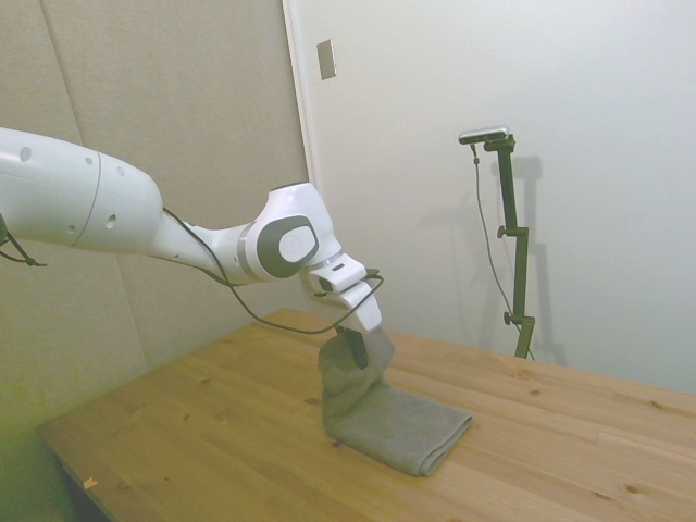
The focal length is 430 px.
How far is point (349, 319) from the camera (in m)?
0.704
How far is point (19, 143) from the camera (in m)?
0.399
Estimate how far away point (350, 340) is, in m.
0.760
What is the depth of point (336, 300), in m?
0.720
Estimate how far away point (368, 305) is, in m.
0.673
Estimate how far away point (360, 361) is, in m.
0.775
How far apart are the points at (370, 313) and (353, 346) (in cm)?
11.2
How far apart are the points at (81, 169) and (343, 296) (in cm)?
38.2
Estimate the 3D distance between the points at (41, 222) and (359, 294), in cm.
41.4
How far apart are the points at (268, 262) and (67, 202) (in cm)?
25.5
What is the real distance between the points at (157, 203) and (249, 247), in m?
0.152
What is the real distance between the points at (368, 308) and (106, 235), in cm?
37.5
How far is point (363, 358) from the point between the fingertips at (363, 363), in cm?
1.7
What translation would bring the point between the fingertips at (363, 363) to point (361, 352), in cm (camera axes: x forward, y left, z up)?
-1.8, 0.5, 2.4
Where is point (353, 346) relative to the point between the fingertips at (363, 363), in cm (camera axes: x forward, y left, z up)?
-3.1, 1.8, 3.8
